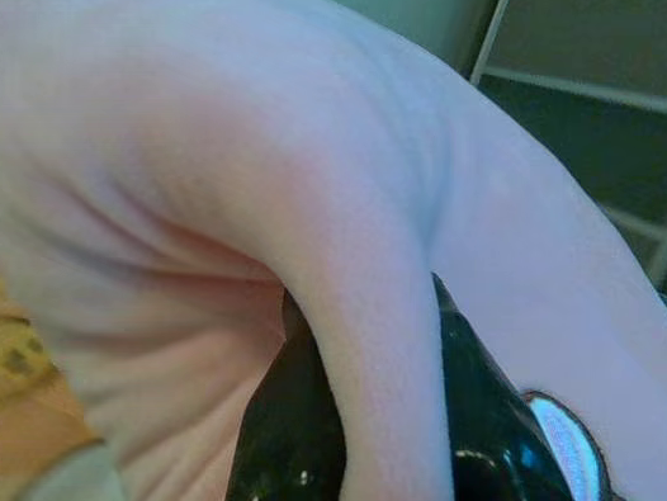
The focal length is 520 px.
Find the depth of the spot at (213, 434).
11.2 cm
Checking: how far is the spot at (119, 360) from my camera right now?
12.1 cm
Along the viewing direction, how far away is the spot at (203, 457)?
11.2 cm
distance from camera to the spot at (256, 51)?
8.2 cm
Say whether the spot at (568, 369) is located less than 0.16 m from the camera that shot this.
yes
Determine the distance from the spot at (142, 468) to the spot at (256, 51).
9.7 cm
